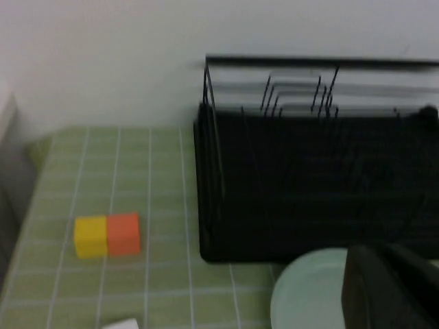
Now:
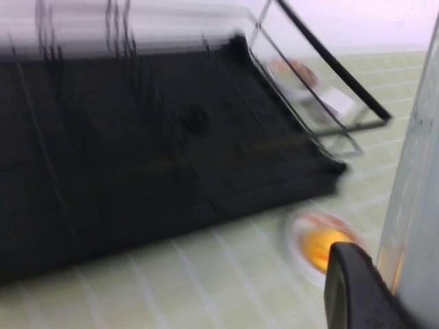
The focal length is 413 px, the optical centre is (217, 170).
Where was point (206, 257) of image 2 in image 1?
hidden
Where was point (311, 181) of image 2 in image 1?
out of view
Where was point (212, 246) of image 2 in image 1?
hidden
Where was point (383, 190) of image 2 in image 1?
out of view
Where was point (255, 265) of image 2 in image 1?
hidden
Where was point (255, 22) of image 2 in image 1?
out of view
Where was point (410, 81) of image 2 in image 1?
out of view
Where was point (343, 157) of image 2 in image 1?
out of view
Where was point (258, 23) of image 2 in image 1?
out of view
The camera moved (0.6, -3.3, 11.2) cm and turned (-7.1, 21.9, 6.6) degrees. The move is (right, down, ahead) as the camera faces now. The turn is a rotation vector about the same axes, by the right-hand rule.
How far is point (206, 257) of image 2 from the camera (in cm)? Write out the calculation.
Match in image 1: hidden, so can't triangulate
Depth by eye ≈ 46.5 cm
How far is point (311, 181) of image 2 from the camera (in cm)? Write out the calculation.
Match in image 1: out of view, so can't triangulate
Depth by eye ≈ 55.5 cm
